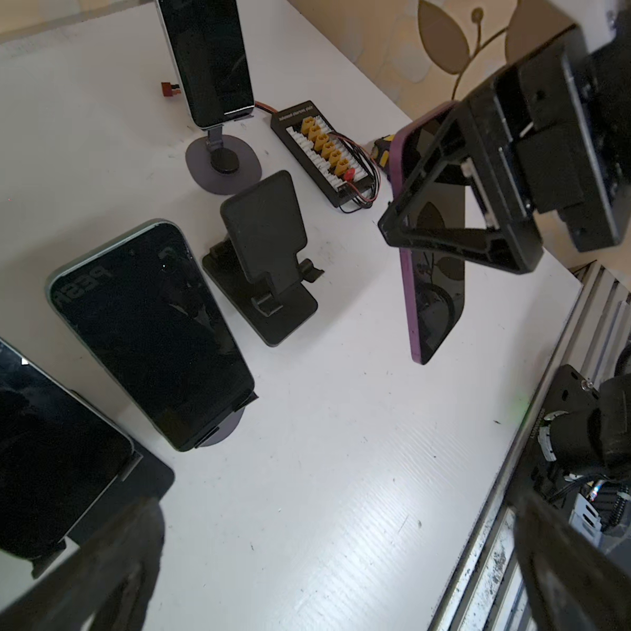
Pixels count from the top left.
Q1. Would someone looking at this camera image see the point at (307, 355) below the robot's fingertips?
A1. No.

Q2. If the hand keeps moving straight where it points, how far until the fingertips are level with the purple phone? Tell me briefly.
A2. I'd say 0.151 metres.

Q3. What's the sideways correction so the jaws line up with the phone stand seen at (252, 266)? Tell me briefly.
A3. Something like 0.069 metres left.

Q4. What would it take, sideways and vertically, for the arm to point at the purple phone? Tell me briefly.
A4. Correction is 0.060 metres right and 0.009 metres up.

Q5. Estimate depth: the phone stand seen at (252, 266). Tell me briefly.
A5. 0.290 metres or so.

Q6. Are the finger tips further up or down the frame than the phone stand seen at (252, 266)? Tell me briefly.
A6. In the frame, the finger tips appear further down.

